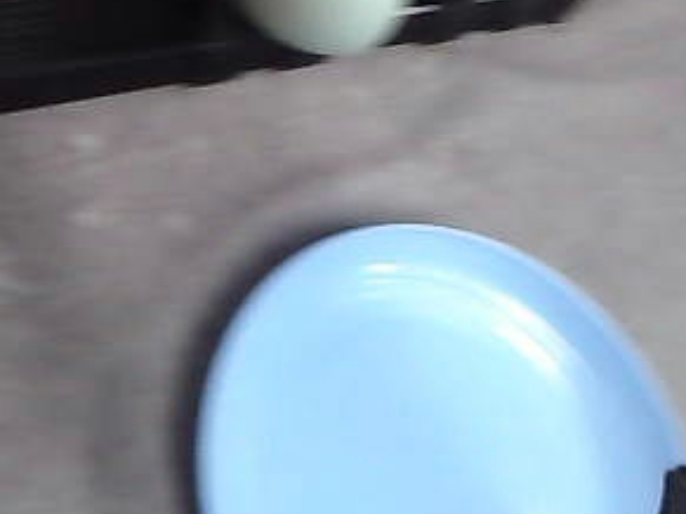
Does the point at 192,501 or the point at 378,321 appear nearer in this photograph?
the point at 192,501

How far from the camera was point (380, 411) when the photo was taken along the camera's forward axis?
0.39 meters

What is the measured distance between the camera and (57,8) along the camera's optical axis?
1.341ft

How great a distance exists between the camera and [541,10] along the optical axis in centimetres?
52.2

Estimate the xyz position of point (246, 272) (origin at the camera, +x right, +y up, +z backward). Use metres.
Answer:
(-0.037, -0.006, -0.405)

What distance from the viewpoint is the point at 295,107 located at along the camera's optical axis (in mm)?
447

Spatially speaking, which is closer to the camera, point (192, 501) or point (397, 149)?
point (192, 501)

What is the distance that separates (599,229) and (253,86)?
173 mm

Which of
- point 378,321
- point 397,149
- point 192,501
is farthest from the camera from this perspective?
point 397,149

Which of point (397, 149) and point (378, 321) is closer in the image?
point (378, 321)

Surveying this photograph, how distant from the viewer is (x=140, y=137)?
40.8 centimetres

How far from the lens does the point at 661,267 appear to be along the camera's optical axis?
504 mm

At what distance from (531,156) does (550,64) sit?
2.27 inches

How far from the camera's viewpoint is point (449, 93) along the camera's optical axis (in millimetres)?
489

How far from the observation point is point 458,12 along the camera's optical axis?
1.592ft

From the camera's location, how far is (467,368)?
419 mm

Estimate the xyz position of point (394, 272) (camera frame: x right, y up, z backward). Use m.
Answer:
(0.020, -0.006, -0.409)

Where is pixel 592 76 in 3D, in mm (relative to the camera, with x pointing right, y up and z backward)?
(122, 89, -536)

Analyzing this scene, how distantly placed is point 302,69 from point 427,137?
6.3 centimetres

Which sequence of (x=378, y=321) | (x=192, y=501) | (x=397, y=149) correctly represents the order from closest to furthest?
1. (x=192, y=501)
2. (x=378, y=321)
3. (x=397, y=149)

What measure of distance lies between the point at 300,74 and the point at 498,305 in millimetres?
128

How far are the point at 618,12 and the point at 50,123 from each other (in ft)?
1.03

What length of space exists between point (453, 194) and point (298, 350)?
0.12 metres
